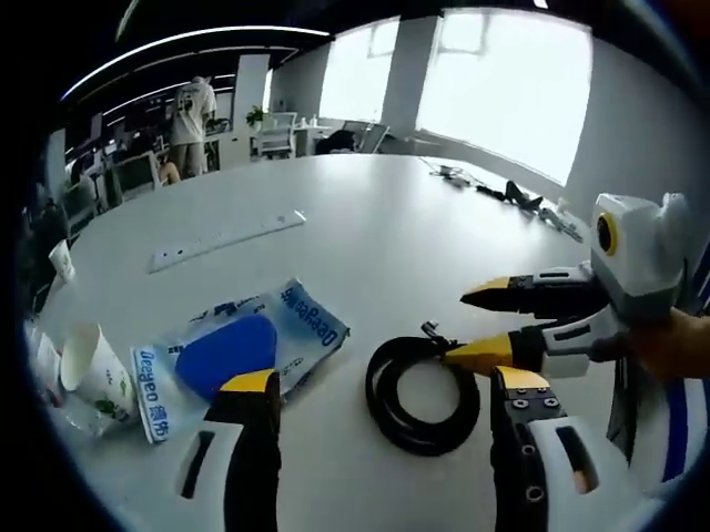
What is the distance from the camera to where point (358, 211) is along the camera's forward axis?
46.6 cm

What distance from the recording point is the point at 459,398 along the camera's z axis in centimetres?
18.2

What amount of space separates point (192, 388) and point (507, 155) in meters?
2.39

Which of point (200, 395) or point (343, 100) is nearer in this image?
point (200, 395)

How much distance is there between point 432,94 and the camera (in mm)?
1978

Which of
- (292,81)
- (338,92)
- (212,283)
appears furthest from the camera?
(292,81)

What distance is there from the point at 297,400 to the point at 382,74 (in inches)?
137.40

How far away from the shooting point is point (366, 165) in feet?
2.77

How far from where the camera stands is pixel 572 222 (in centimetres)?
91.7

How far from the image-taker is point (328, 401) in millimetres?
168

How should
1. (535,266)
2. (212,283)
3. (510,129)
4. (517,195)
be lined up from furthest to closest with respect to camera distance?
(510,129)
(517,195)
(535,266)
(212,283)

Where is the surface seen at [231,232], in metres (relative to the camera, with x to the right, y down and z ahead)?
(-0.253, -0.071, 0.344)

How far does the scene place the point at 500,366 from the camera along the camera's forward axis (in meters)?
0.11

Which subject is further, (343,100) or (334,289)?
(343,100)

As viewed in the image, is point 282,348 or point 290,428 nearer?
point 290,428

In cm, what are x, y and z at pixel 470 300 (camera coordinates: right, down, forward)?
(8.5, 2.5, 20.1)

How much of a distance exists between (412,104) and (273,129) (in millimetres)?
1704

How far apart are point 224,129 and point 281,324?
5565 mm

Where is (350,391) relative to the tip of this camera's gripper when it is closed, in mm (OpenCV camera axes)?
(-21, 49, 54)

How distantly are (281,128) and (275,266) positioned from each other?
2961 mm

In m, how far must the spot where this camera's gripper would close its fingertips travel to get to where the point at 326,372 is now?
0.09

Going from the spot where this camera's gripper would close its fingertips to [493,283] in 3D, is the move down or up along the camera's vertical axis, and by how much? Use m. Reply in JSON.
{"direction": "up", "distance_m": 0.042}

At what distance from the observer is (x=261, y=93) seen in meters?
3.47

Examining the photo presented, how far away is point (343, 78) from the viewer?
8.928 feet

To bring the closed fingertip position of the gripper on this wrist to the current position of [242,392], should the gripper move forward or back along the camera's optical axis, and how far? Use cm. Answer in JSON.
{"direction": "back", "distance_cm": 4.5}

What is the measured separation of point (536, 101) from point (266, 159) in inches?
119.88

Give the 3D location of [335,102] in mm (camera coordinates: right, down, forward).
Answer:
(-684, -2772, 3028)
